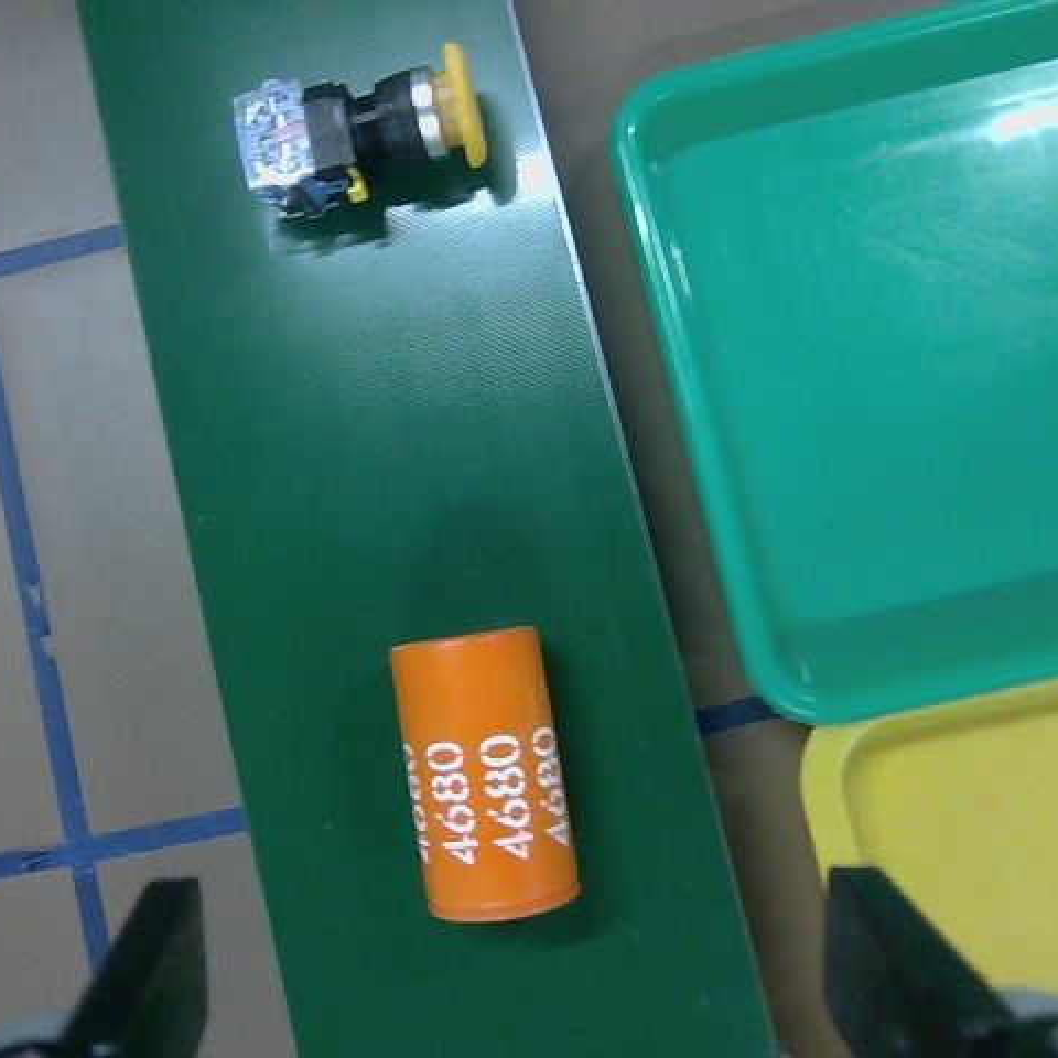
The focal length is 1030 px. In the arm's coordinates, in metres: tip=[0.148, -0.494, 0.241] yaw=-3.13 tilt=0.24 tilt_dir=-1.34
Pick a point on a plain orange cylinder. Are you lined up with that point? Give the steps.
Plain orange cylinder: pixel (474, 699)
Where the gripper would land: (503, 787)
Gap right in the image ≈ -0.008 m
Gap up in the image ≈ 0.025 m
Image right, in the arm's axes = (cos(yaw), sin(yaw)) = (cos(-3.13), sin(-3.13)) = (-1.000, -0.012)
Image up, in the arm's axes = (-sin(yaw), cos(yaw)) = (0.012, -1.000)
Move = gap right × image right + gap up × image up = -0.008 × (-1.000, -0.012) + 0.025 × (0.012, -1.000) = (0.008, -0.025) m
Goal = tip + move = (0.148, -0.494) + (0.008, -0.025) = (0.156, -0.519) m
Length of the move = √(0.008² + (-0.025)²) = 0.026 m
Lined up (within 0.02 m)? 0.026 ≥ 0.02, so no
